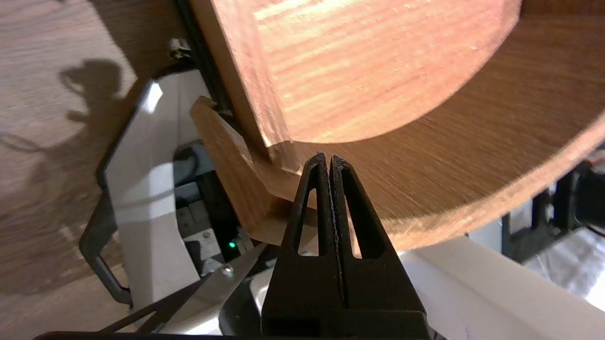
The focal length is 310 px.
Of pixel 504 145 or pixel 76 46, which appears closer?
pixel 504 145

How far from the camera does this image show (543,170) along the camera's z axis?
19.0 centimetres

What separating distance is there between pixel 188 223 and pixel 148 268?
0.302 ft

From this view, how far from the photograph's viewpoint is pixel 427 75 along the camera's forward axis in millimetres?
250

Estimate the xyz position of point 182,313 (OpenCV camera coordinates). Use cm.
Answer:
(-10.0, 11.6, 25.0)

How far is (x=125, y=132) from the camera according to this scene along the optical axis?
1.308 feet

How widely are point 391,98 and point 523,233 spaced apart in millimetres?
287

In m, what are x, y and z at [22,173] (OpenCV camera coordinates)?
(-0.542, 0.002, 0.583)

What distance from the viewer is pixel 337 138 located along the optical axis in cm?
22.7

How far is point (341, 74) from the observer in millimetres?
217

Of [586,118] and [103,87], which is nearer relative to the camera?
[586,118]

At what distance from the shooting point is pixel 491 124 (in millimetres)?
228

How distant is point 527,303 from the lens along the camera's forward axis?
7.52 inches

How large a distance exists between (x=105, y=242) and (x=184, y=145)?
0.663 feet

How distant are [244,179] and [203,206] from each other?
1.401ft

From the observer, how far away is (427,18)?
23.3 centimetres

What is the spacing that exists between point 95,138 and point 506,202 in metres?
0.693

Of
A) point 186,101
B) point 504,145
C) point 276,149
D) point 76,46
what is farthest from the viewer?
point 76,46

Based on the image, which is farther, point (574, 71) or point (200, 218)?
point (200, 218)

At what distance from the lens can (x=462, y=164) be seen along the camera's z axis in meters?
0.207

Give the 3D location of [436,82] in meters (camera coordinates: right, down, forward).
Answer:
(0.111, -0.075, 0.256)

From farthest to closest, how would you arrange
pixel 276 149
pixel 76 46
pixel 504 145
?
1. pixel 76 46
2. pixel 504 145
3. pixel 276 149

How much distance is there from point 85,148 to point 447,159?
0.670 metres
